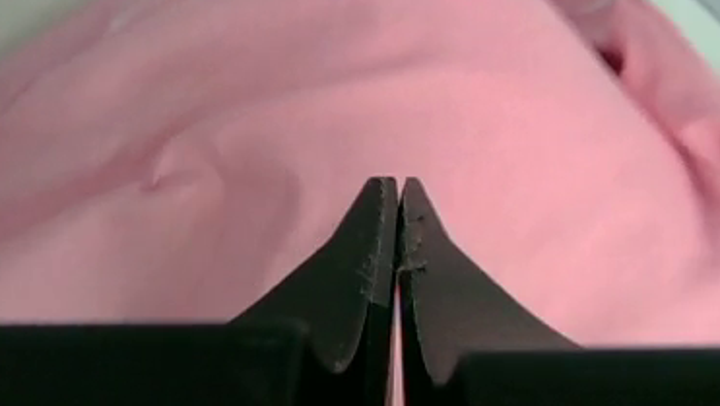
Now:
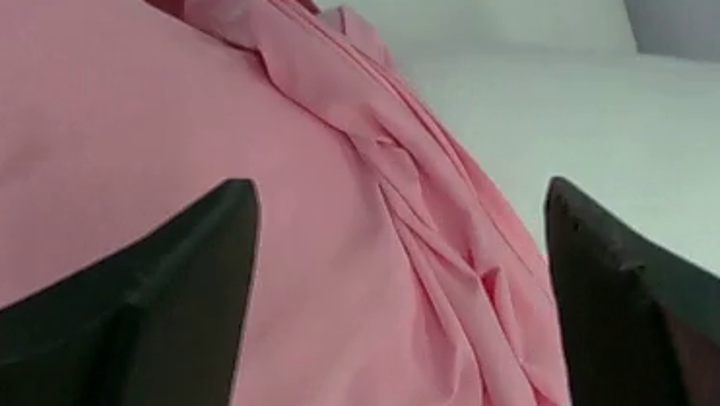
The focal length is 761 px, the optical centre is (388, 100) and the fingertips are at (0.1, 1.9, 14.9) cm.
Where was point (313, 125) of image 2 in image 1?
[663, 136]
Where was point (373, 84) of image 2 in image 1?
out of view
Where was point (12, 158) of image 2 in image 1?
[411, 50]
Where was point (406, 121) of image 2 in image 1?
out of view
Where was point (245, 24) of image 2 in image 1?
[606, 20]
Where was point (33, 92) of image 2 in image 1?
[438, 6]
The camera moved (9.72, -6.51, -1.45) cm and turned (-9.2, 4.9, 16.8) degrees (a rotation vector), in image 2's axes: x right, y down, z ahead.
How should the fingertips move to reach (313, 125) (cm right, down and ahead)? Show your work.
Same point in image 1: (663, 136)
Lens distortion: small
With the camera's turn undone = (663, 136) rotated by (9.2, -4.9, -16.8) degrees = (576, -55)
Disparity in x = 576 - 313 = 263 px
Pixels from centre = 576 - 388 = 188 px
Depth = (focal length × move right - pixels from centre × move ahead) / disparity = (761 × 9.72 - 188 × (-1.45)) / 263 = (7396.92 - (-272.6)) / 263 = 7669.52 / 263 = 29.2 cm
Right of the camera = (x - centre x) × depth / focal length = (313 - 388) × 29.2 / 761 = -2.9 cm
Down from the camera = (y - centre y) × depth / focal length = (125 - 100) × 29.2 / 761 = 1.0 cm
From the fingertips = (right, down, depth) - fingertips = (-2.9, 1.0, 29.2) - (0.1, 1.9, 14.9) = (-3.0, -0.9, 14.3) cm
Would closing now pinch that exact spot? no
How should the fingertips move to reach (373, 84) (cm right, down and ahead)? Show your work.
Same point in image 1: out of view, so can't triangulate
Depth ≈ 28.8 cm
Right of the camera = (x - centre x) × depth / focal length = (373 - 388) × 28.8 / 761 = -0.6 cm
Down from the camera = (y - centre y) × depth / focal length = (84 - 100) × 28.8 / 761 = -0.6 cm
From the fingertips = (right, down, depth) - fingertips = (-0.6, -0.6, 28.8) - (0.1, 1.9, 14.9) = (-0.7, -2.5, 13.9) cm
Would closing now pinch that exact spot? no
